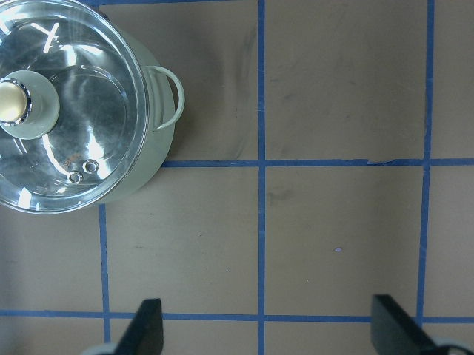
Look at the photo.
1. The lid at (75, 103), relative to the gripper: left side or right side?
left
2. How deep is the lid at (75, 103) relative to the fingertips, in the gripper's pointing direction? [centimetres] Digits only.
26.3
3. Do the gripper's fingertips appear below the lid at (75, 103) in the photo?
yes
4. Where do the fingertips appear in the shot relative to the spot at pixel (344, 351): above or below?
above
